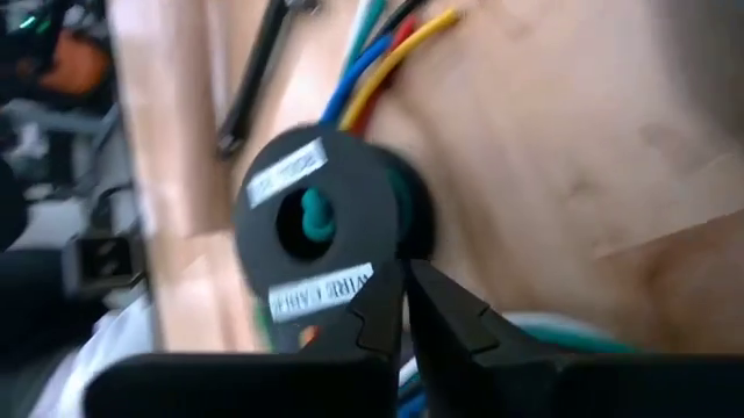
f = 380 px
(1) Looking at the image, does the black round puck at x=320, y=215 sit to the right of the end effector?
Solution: no
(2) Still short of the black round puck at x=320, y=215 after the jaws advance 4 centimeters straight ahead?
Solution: no
